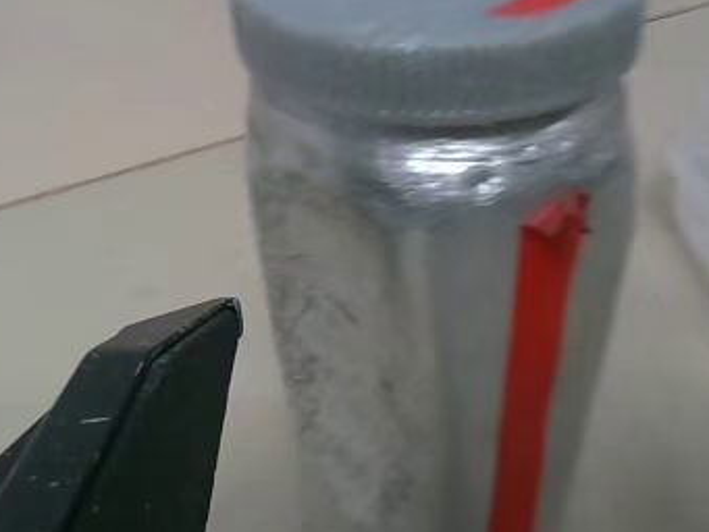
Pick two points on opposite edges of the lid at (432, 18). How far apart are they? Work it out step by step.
True size ≈ 4.8 cm
Edge pixels: (231, 13), (642, 24)
Apparent size = √((642 − 231)² + (24 − 13)²) = 411 px
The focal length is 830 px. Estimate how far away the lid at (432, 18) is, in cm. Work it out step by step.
Depth = focal length × true size ÷ apparent size = 830 × 4.8 ÷ 411 = 9.7 cm
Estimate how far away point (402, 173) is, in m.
0.09
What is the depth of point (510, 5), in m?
0.08
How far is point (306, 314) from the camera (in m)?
0.11
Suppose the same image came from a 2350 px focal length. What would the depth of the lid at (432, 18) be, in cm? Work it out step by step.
Depth = focal length × true size ÷ apparent size = 2350 × 4.8 ÷ 411 = 27.4 cm
